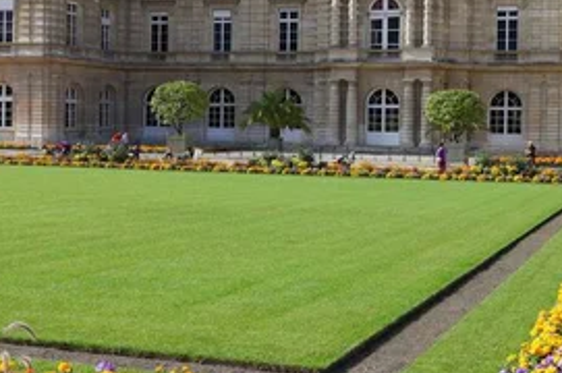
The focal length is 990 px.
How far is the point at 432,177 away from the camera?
1299 inches

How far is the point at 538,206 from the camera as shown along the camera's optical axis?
23.9 m

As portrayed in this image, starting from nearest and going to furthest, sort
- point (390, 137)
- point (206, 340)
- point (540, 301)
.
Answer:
point (206, 340)
point (540, 301)
point (390, 137)

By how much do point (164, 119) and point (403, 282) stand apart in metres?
32.9

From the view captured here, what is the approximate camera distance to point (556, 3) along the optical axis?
47.7 metres

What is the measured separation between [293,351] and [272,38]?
145ft

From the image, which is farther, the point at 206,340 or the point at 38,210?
the point at 38,210

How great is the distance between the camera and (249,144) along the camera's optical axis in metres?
52.7

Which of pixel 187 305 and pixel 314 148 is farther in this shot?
pixel 314 148

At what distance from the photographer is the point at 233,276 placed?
44.9 feet

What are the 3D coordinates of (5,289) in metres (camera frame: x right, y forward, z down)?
(-3.43, 12.82, 1.27)

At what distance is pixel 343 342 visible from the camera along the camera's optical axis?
10471mm

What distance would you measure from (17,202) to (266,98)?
80.8ft

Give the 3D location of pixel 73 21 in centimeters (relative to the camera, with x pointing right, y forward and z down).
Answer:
(-1072, 5207, -858)

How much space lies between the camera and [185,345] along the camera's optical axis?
34.1 feet

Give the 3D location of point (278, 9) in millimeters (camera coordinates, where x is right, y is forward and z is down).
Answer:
(-112, 53023, -9526)

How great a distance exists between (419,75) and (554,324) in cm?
3879

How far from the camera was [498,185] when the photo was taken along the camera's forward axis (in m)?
30.6

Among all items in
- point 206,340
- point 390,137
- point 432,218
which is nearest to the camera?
point 206,340

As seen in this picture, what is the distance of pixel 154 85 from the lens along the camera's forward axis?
55697mm

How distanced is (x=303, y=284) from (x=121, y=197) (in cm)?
1186

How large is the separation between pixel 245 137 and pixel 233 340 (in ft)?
142
